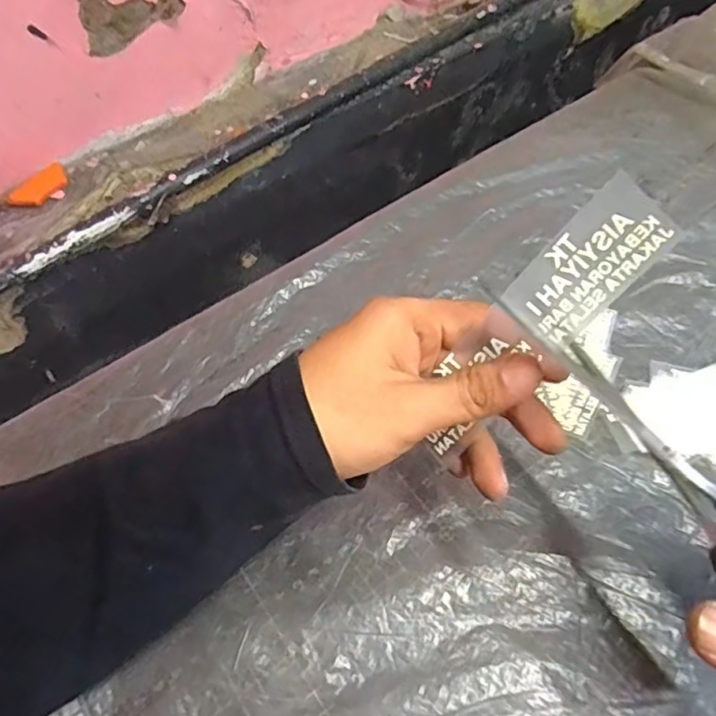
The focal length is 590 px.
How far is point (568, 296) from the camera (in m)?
0.25
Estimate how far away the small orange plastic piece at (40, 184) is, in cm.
67.6
